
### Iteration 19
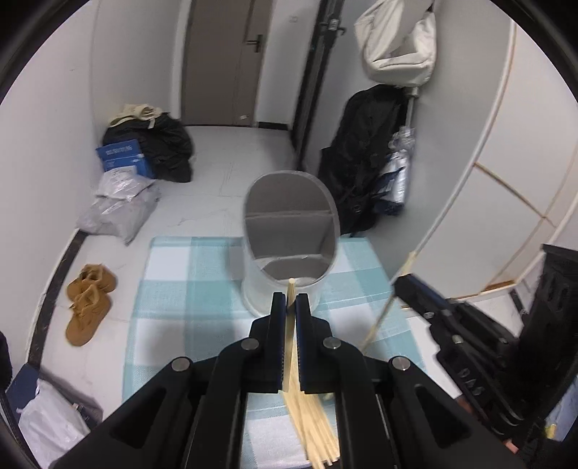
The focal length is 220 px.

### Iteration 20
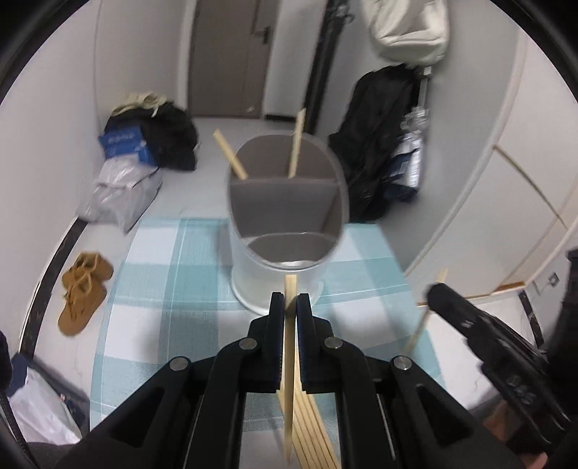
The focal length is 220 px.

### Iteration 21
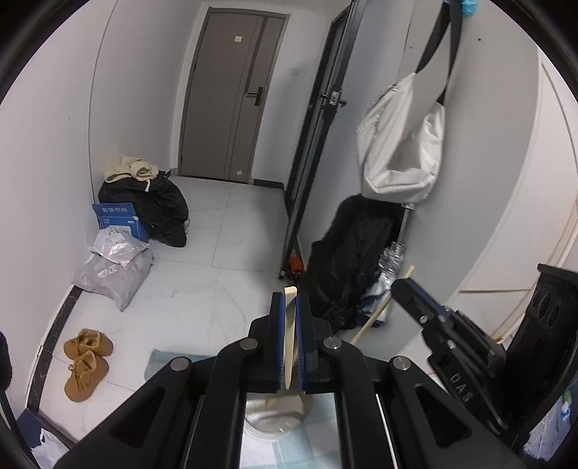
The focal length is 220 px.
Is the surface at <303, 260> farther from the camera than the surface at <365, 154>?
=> yes
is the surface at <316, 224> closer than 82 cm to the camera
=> no
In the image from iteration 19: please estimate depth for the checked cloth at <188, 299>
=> about 29.8 cm
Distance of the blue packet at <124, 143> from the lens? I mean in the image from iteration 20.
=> about 84.2 cm
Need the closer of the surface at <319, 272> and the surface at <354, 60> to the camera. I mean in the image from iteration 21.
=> the surface at <319, 272>
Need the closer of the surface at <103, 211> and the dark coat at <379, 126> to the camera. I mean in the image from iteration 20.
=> the dark coat at <379, 126>
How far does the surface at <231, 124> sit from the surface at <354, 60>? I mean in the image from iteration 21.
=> about 161.1 cm
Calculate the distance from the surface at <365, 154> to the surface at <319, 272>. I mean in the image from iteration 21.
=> about 31.9 cm
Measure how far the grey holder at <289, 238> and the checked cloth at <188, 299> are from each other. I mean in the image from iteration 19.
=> about 17.5 cm
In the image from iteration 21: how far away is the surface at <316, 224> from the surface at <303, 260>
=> about 26.9 cm
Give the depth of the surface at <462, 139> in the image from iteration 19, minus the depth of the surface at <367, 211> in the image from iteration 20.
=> -24.9 cm
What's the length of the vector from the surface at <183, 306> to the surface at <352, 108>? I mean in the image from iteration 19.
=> about 58.6 cm
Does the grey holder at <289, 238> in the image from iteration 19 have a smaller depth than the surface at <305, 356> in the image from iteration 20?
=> no
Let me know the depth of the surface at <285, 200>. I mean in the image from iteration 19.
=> about 26.8 cm
